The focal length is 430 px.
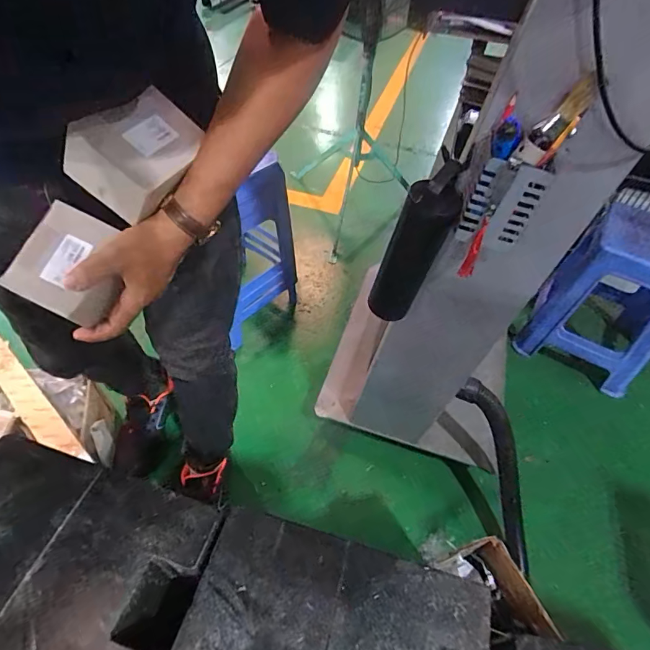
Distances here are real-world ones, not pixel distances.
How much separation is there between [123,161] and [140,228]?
66 millimetres

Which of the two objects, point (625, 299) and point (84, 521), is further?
point (625, 299)

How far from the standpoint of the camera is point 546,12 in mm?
437

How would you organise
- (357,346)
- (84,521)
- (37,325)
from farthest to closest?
(357,346) → (37,325) → (84,521)

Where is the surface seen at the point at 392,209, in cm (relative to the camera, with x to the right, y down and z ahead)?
(33.1, -56.4, 208.5)

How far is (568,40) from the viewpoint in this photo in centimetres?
43.9

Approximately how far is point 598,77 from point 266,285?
1.113 metres

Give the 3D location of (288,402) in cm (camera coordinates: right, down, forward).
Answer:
(-11.1, 23.8, 130.4)

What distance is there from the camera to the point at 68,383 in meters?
1.050

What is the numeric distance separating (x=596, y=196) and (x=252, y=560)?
59.4cm

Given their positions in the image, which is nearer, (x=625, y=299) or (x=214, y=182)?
(x=214, y=182)

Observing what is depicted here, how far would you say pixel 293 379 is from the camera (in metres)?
1.351

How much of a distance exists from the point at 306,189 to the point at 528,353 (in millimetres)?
1366

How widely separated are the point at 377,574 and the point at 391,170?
7.092ft

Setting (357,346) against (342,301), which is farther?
(342,301)

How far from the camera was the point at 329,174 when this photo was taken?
2279 mm

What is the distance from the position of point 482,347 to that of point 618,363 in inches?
36.34

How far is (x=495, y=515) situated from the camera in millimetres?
1095

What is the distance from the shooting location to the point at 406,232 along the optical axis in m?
0.608

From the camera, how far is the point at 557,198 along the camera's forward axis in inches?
23.36

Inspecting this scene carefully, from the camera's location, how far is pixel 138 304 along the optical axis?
459 millimetres

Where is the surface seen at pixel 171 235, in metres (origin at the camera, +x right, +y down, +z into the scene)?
(-0.159, -0.092, 0.443)

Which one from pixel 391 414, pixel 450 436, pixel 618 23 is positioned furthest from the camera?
pixel 450 436
